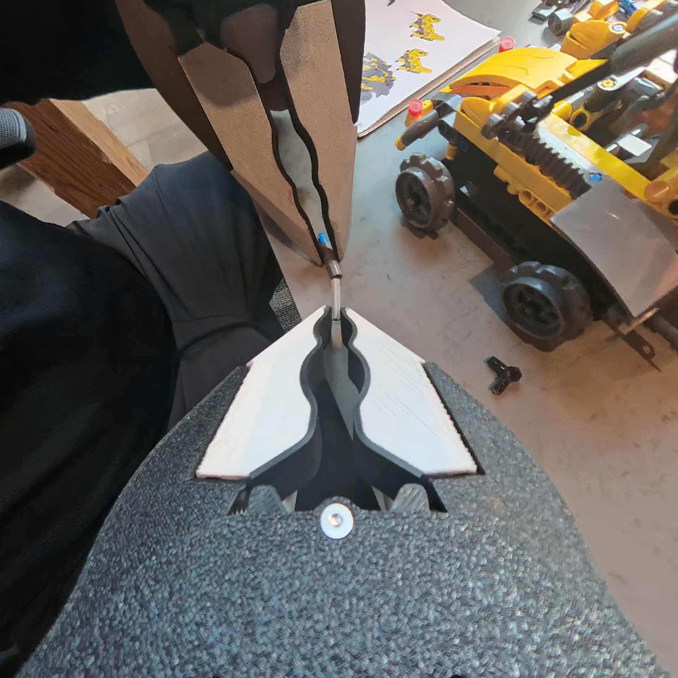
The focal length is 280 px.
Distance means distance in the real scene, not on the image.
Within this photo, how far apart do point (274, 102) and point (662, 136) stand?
0.173m

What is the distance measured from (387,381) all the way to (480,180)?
122 mm

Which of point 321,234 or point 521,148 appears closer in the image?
point 521,148

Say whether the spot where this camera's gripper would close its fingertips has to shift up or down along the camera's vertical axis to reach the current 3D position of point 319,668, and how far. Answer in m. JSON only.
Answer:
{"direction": "down", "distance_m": 0.057}

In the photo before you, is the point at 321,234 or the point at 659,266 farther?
the point at 321,234

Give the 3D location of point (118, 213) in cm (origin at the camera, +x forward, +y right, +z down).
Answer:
(34.1, -26.4, -15.0)

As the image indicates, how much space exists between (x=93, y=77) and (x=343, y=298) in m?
0.274

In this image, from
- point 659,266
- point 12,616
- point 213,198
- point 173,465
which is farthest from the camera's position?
point 213,198

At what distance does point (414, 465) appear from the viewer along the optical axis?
6.5 cm

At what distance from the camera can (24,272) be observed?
0.617 ft

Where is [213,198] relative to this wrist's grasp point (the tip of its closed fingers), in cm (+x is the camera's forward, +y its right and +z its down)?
(19.2, -15.2, -15.7)

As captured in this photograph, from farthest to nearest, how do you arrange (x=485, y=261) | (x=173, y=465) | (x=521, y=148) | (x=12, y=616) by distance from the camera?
(x=12, y=616) > (x=485, y=261) > (x=521, y=148) > (x=173, y=465)

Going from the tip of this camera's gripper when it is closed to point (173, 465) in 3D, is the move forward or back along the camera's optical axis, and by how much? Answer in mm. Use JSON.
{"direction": "back", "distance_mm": 88}

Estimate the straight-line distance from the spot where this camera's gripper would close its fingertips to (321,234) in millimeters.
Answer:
53

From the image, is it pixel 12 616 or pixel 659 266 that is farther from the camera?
pixel 12 616

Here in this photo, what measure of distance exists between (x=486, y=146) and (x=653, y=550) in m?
0.185

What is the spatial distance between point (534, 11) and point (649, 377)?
0.258 metres

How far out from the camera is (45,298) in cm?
19.0

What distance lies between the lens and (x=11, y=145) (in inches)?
11.60

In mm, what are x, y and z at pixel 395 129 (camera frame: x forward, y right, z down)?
(194, 38, -143)

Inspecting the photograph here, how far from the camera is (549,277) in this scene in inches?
4.55

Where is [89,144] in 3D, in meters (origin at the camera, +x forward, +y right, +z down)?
(0.715, -0.628, -0.489)

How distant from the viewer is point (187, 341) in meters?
0.278

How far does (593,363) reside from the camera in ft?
0.453

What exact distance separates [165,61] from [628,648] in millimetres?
202

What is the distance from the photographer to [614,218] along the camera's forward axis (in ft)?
0.304

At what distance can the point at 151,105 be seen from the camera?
50.34 inches
